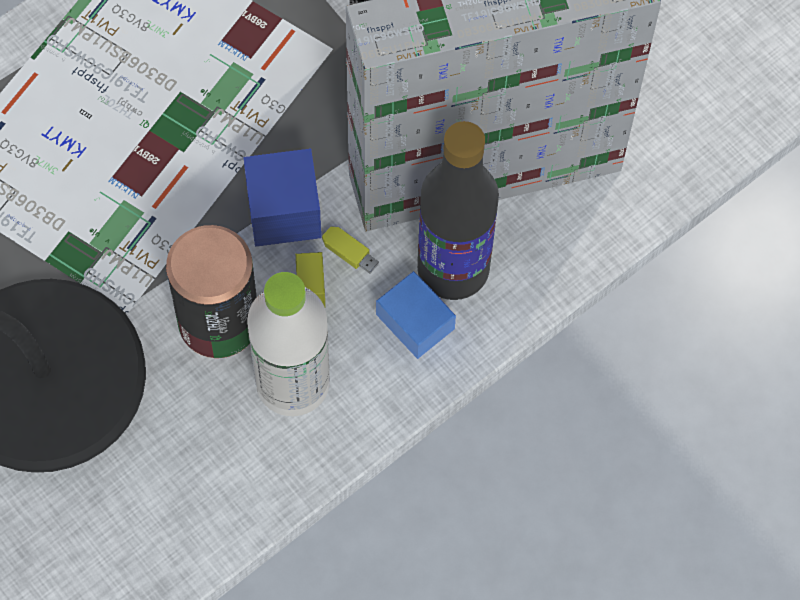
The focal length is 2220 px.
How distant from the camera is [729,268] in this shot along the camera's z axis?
2.519m

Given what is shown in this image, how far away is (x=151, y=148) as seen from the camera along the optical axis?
6.143 feet

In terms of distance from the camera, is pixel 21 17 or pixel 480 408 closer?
pixel 21 17

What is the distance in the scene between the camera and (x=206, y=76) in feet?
6.233

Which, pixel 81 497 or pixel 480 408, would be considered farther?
pixel 480 408

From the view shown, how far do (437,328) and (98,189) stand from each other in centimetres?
31.4

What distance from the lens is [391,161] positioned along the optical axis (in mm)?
1737

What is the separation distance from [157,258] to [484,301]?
0.272 meters

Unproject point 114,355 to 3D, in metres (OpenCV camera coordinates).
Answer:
(-0.229, 0.044, 1.781)

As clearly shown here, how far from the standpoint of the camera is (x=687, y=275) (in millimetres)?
2515

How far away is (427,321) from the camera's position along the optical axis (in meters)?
1.782

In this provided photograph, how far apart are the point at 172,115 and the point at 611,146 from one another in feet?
1.223

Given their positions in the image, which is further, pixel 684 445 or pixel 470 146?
pixel 684 445

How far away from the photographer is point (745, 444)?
2438mm

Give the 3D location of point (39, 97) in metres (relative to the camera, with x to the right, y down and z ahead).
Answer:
(-0.306, -0.172, 1.890)

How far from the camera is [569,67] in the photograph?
1.670m

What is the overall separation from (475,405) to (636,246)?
2.093ft
